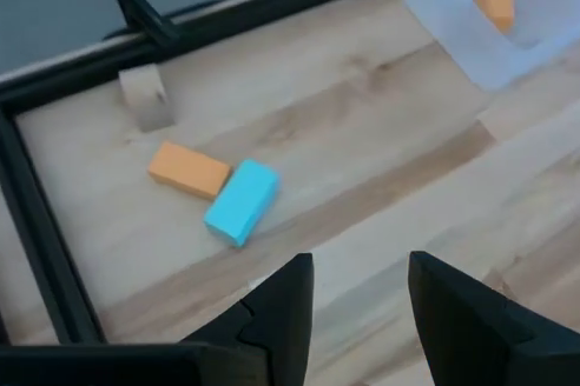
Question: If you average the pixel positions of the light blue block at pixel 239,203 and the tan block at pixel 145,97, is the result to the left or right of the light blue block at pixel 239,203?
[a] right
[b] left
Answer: b

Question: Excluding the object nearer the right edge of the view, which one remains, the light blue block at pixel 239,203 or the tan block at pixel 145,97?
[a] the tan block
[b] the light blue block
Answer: a

